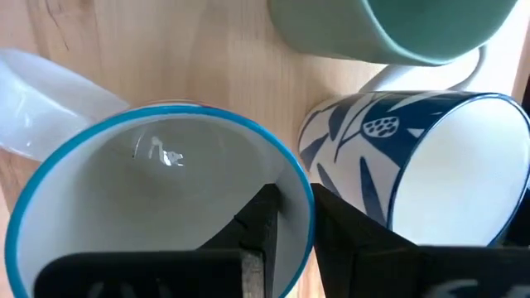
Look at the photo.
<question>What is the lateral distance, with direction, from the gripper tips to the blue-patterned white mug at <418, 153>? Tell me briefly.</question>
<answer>That's 4.6 centimetres to the right.</answer>
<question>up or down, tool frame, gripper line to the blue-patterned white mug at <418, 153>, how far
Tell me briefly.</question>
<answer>1.9 centimetres up.</answer>
